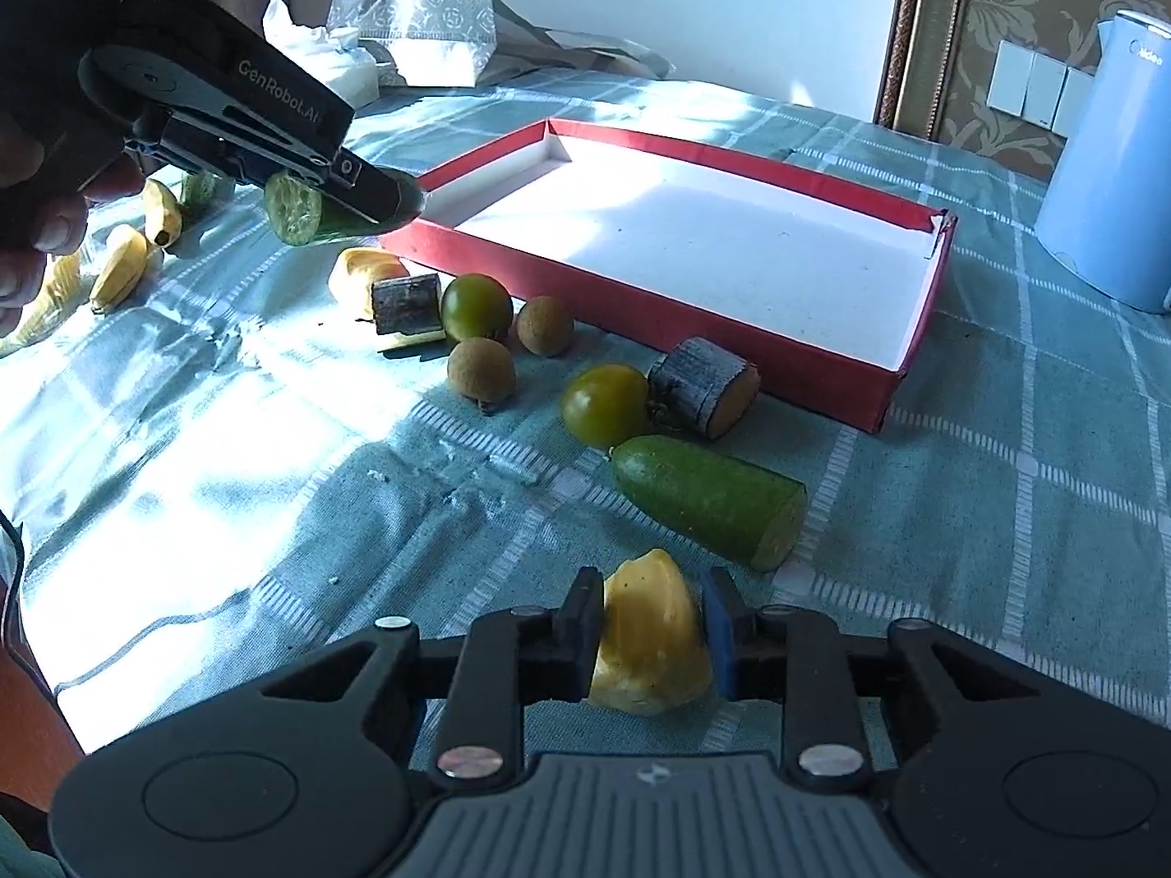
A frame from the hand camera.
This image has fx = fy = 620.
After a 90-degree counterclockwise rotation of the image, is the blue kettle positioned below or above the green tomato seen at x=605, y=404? above
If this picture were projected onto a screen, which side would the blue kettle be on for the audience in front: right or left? right
